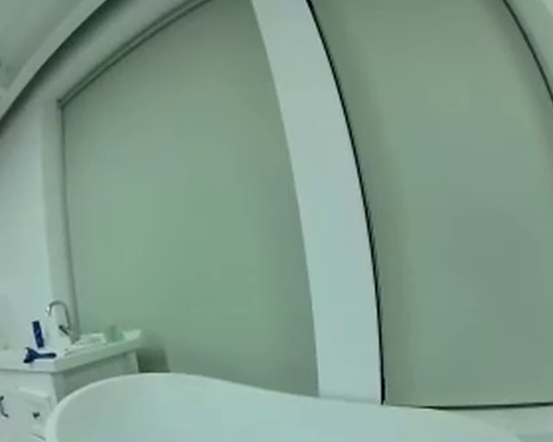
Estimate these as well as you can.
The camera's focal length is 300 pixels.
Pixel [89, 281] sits 60.4 in from the camera.
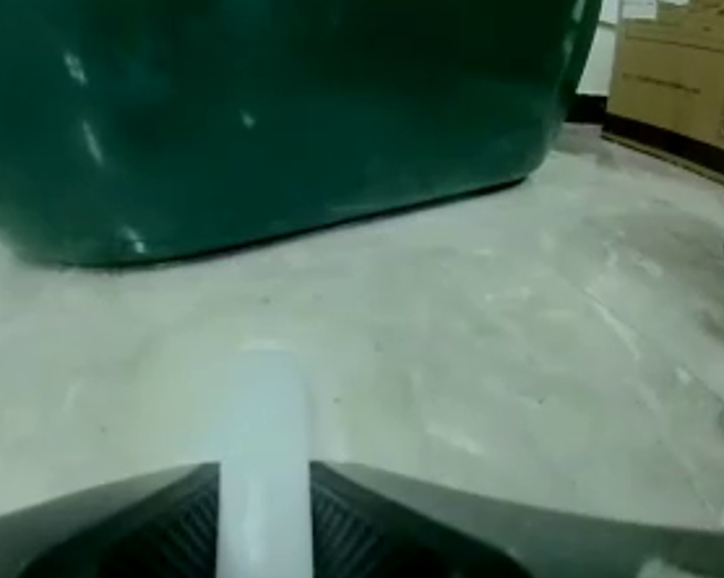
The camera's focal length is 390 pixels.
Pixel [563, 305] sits 12.9 in from the camera.
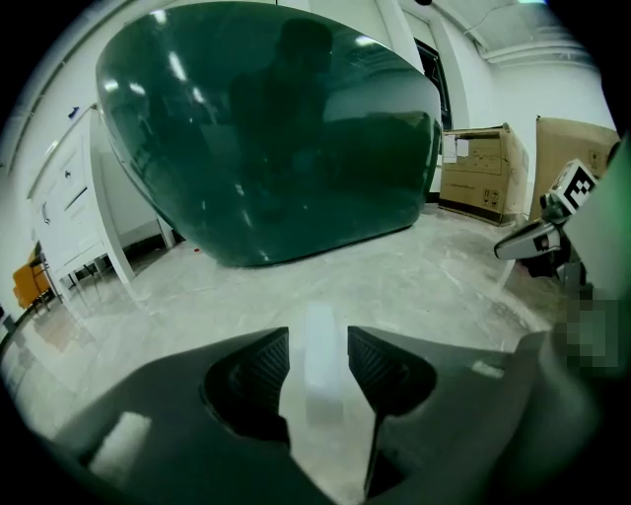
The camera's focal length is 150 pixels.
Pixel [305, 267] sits 13.5 in from the camera.
